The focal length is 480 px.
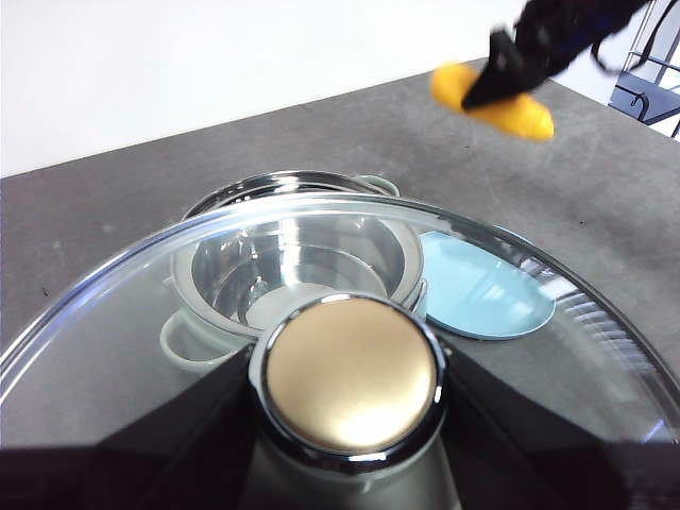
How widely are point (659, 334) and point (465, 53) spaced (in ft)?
2.60

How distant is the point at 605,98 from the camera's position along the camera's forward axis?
1629mm

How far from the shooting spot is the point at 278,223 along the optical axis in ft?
0.68

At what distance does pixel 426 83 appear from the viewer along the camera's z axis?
103.8 centimetres

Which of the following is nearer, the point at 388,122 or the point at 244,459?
the point at 244,459

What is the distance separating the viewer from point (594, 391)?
50.4 cm

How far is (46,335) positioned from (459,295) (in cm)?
48.3

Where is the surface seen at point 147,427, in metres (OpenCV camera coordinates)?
(-0.035, 0.030, 0.085)

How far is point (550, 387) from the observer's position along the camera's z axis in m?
0.51

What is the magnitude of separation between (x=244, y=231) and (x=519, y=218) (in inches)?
23.30

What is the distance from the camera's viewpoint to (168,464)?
74 mm

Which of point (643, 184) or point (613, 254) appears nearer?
point (613, 254)

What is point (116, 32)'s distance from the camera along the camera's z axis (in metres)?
0.70

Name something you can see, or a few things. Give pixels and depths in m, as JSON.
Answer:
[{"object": "lid", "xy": [352, 377], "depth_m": 0.098}]

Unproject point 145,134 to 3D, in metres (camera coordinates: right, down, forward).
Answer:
(-0.345, -0.207, 0.825)

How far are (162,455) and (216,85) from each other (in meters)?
0.86

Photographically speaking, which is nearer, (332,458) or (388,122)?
(332,458)

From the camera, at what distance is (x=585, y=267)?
0.65 metres
